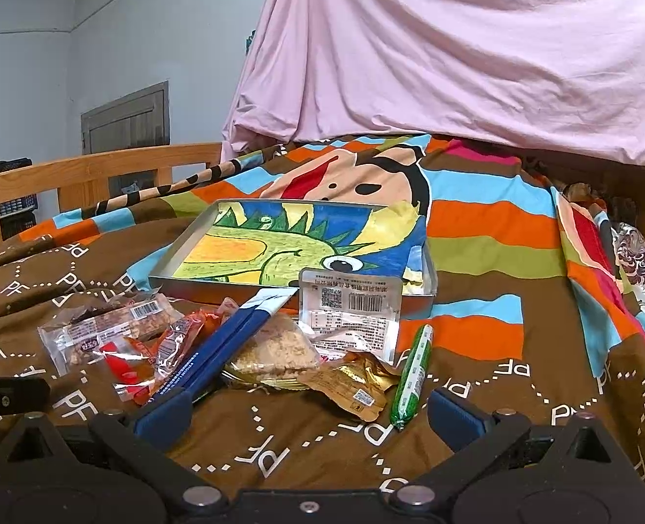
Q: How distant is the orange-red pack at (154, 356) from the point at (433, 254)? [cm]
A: Approx. 39.8 cm.
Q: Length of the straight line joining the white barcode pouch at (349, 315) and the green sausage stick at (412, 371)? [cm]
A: Approx. 9.7 cm.
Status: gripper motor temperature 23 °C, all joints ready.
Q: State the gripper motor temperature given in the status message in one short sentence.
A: The gripper motor temperature is 23 °C.
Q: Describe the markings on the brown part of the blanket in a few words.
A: White letters and dashed lines
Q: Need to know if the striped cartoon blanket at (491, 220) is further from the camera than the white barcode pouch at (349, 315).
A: Yes.
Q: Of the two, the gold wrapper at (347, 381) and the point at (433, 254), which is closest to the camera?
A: The gold wrapper at (347, 381).
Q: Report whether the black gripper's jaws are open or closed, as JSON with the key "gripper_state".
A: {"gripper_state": "open"}
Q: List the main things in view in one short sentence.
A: Several packaged snacks and a shallow box with a cartoon picture sit on a patterned blanket, with a pink cloth behind and a black gripper in front.
